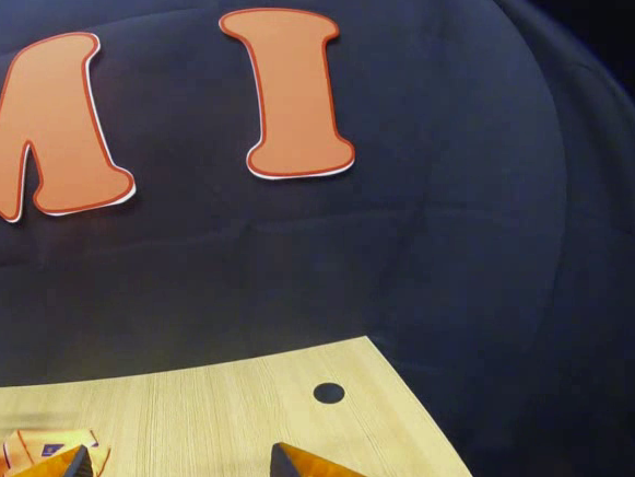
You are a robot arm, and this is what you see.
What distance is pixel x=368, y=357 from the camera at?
641 millimetres.
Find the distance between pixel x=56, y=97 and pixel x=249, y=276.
413 millimetres or so.
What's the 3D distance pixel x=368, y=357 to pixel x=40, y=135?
Approximately 682 millimetres.
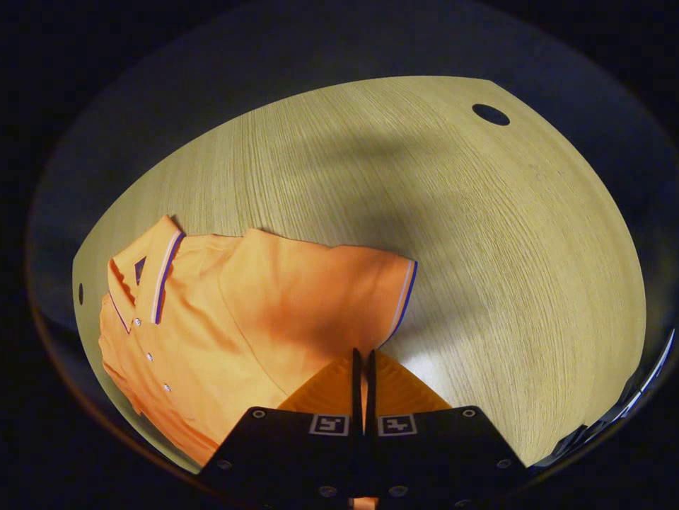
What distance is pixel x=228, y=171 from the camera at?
211 millimetres.
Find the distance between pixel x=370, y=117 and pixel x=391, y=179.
102 millimetres or so.
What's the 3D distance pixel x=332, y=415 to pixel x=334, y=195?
Approximately 166 millimetres.
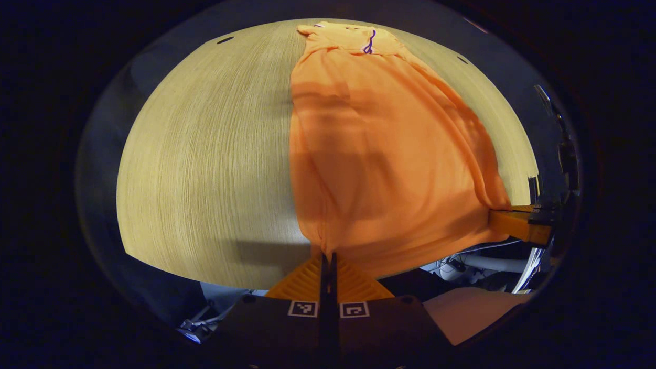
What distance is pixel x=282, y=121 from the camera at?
172 millimetres.
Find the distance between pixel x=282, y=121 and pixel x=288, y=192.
91 millimetres or so.
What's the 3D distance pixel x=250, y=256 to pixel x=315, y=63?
Approximately 306 millimetres.
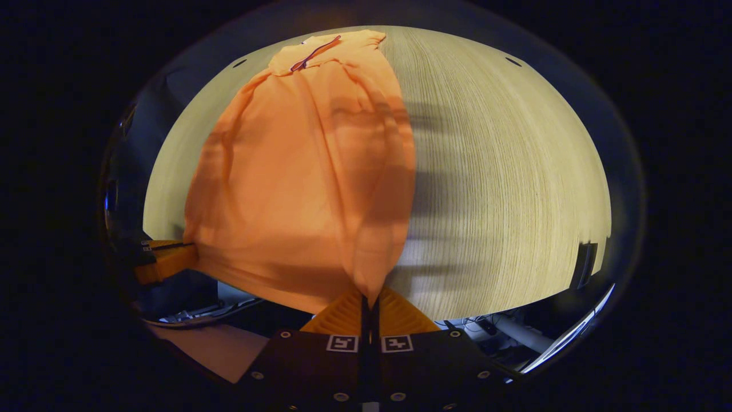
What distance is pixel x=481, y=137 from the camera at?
145 millimetres.
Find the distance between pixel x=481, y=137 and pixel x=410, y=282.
170 millimetres or so.
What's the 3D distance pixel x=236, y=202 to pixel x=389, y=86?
Approximately 218 millimetres.
